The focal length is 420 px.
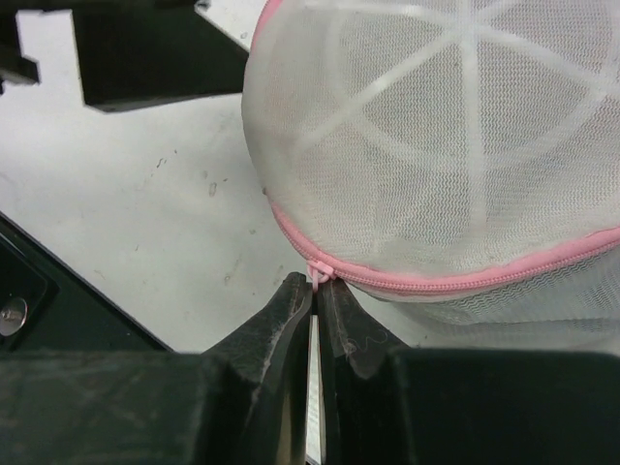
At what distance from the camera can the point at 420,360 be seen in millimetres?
34

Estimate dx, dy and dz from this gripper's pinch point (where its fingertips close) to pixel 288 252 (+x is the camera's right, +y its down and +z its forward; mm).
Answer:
(-16, -5, 127)

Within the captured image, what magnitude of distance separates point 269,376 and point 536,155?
0.322 feet

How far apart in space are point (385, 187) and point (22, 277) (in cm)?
33.9

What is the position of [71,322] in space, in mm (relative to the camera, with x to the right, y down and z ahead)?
(-180, 68, 321)

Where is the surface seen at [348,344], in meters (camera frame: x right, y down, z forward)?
(0.008, 0.022, 0.084)

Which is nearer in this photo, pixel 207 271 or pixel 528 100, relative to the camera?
pixel 528 100

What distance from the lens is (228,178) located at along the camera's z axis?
31.5 cm

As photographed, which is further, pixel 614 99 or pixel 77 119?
pixel 77 119

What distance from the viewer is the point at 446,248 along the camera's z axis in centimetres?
12.4

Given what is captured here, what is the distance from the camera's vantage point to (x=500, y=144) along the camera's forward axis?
120 mm

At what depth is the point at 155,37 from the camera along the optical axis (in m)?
0.175

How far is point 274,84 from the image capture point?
0.505 ft

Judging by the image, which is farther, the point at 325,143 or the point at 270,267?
the point at 270,267

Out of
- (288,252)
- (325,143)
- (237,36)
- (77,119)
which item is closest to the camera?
(325,143)

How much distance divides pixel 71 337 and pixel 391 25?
0.307 m

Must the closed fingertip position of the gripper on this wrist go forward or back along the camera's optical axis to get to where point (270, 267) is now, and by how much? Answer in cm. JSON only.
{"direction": "forward", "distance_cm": 12.7}

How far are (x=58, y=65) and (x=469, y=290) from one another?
48.9cm

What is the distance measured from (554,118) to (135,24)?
0.532 feet

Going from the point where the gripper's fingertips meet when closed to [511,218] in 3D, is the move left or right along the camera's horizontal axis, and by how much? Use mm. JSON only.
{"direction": "right", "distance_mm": 56}

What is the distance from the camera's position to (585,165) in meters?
0.113

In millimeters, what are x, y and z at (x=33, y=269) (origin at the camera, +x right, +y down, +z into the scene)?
(-225, 30, 345)

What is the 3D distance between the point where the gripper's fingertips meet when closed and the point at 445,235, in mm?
49

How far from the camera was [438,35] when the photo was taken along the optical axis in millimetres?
133

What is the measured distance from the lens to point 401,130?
0.131 metres

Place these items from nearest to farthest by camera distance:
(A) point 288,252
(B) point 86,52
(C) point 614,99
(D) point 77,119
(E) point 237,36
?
(C) point 614,99, (B) point 86,52, (A) point 288,252, (E) point 237,36, (D) point 77,119
